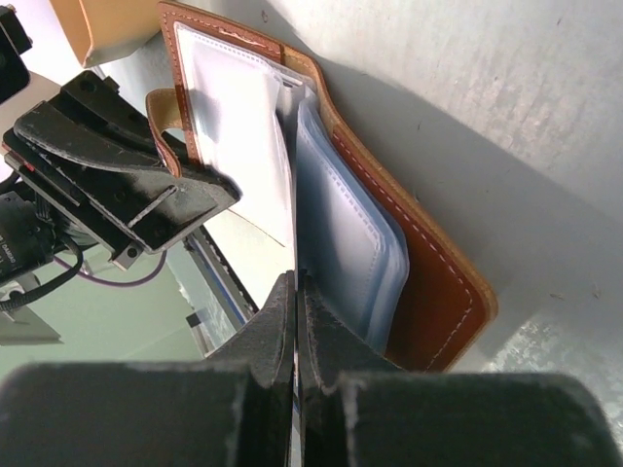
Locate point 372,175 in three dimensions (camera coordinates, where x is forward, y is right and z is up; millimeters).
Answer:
(107, 15, 15)

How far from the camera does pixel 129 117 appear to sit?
0.23 m

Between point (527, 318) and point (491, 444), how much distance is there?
76 mm

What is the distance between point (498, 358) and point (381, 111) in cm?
7.2

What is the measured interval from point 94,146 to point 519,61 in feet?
0.67

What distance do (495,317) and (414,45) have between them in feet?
0.22

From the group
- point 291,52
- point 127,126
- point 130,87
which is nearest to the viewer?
point 291,52

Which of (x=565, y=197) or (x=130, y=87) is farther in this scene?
(x=130, y=87)

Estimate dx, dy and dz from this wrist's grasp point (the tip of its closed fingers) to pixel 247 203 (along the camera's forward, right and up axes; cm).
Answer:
(4.7, -2.5, 3.1)

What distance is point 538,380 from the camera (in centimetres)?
3.3

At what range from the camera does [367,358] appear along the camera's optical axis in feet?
0.26

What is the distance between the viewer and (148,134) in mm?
227

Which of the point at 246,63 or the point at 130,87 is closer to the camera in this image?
the point at 246,63

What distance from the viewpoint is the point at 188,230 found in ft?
0.77

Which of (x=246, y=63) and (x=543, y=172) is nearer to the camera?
(x=543, y=172)

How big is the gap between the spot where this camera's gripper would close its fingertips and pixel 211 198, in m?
0.08

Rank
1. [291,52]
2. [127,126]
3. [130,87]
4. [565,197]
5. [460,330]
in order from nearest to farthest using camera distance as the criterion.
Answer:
[565,197]
[460,330]
[291,52]
[127,126]
[130,87]

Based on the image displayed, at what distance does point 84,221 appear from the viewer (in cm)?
23.8

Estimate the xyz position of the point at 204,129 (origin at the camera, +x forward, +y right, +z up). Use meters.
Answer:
(0.185, -0.047, 0.046)

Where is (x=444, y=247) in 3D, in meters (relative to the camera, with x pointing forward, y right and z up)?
(0.098, 0.031, -0.003)

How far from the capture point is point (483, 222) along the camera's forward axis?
96mm

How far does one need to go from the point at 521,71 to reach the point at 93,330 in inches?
69.74

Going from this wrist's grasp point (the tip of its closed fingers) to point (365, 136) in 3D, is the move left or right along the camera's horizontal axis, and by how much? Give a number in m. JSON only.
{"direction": "right", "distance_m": 0.021}

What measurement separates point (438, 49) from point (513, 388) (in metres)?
0.07

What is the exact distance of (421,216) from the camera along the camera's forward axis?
0.333 ft

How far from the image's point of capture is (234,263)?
351 millimetres

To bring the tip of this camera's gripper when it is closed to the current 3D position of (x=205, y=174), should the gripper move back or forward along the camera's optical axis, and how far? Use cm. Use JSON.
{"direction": "forward", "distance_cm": 5.3}
